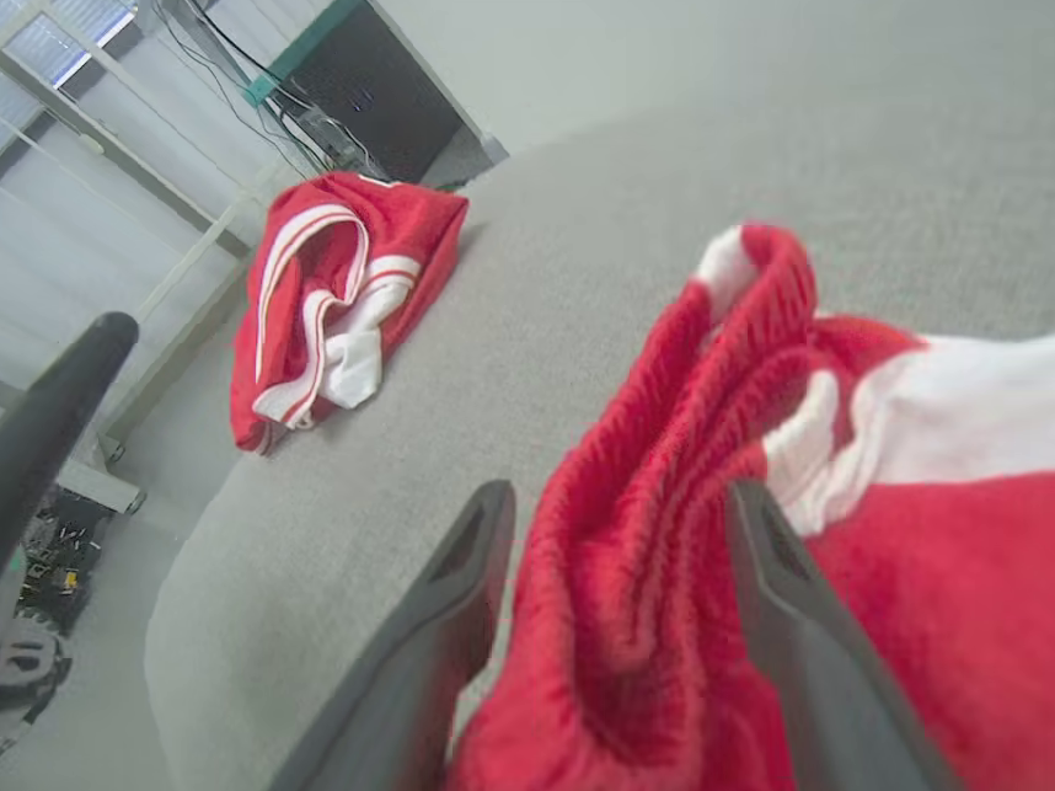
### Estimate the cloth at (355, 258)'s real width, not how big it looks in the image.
4 inches.

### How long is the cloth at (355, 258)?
6 inches.

